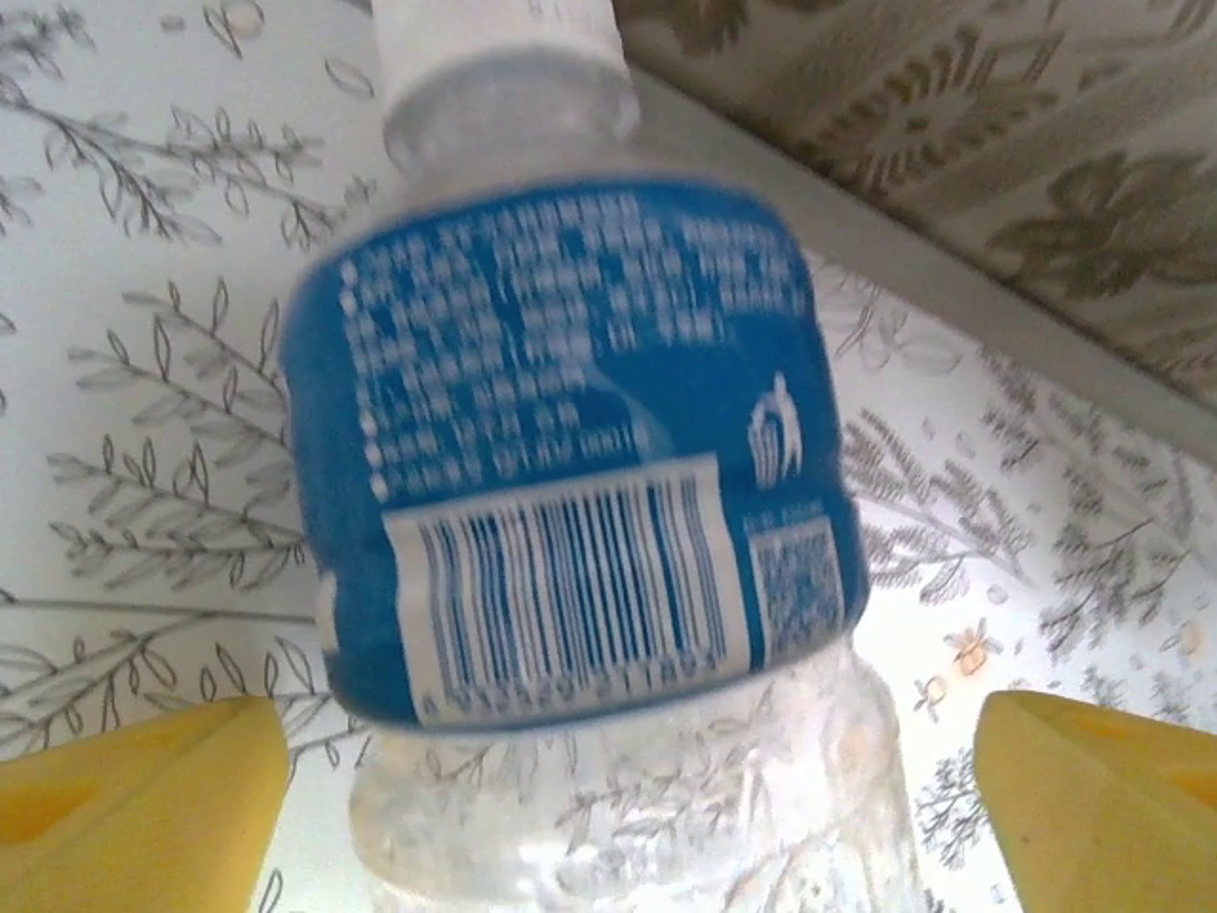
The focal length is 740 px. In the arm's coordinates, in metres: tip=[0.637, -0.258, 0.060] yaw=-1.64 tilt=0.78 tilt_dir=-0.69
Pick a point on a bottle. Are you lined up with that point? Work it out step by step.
Bottle: at (580, 518)
Where the gripper would land if lowered straight down: (531, 696)
Error right in the picture ≈ -0.022 m (as if seen from straight overhead; perspective puts the point's pixel right of the landing spot)
Error up in the picture ≈ 0.025 m
Picture right, in the arm's axes = (cos(yaw), sin(yaw)) = (cos(-1.64), sin(-1.64)) = (-0.069, -0.998)
Picture up, in the arm's axes = (-sin(yaw), cos(yaw)) = (0.998, -0.069)
Move = error right × picture right + error up × picture up = -0.022 × (-0.069, -0.998) + 0.025 × (0.998, -0.069) = (0.026, 0.020) m
Target = tip + move = (0.637, -0.258) + (0.026, 0.020) = (0.663, -0.238) m
Length of the move = √(0.026² + 0.020²) = 0.033 m
Lined up (within 0.02 m)? 0.033 ≥ 0.02, so no
